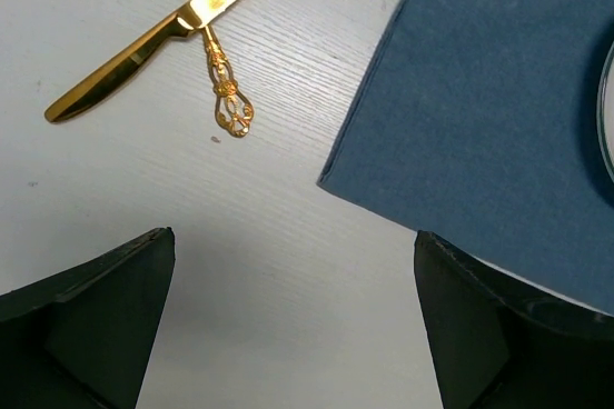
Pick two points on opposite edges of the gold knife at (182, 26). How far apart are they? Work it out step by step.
Real size ~ 1.8 cm
Endpoints: (172, 13), (190, 36)
Size in the image = sqrt((190 - 172)**2 + (36 - 13)**2) = 29 px
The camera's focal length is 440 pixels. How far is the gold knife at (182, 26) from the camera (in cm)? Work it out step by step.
Distance = focal length * real size / size in the image = 440 * 1.8 / 29 = 27.3 cm
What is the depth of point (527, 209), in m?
0.347
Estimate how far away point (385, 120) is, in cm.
31.7
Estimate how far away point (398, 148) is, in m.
0.321
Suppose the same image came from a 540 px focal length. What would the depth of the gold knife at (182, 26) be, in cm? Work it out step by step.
Distance = focal length * real size / size in the image = 540 * 1.8 / 29 = 33.5 cm
